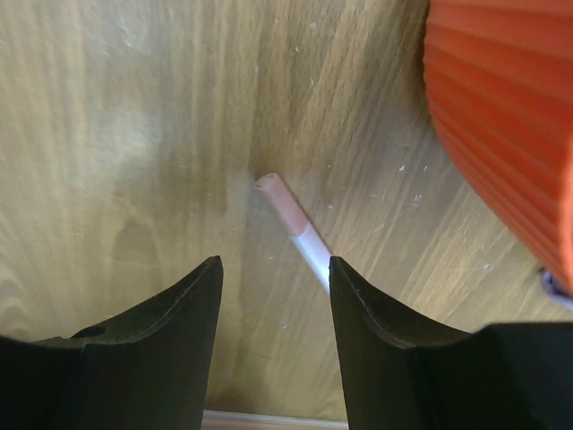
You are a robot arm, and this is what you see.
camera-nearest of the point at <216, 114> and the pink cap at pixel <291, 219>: The point at <216, 114>
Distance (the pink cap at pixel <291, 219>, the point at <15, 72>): 0.126 meters
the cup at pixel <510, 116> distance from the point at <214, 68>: 0.104 meters
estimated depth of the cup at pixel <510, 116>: 0.072 meters
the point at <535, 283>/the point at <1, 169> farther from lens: The point at <535, 283>
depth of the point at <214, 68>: 0.135 meters
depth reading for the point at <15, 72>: 0.132 meters
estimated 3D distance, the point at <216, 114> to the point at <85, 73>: 0.051 meters
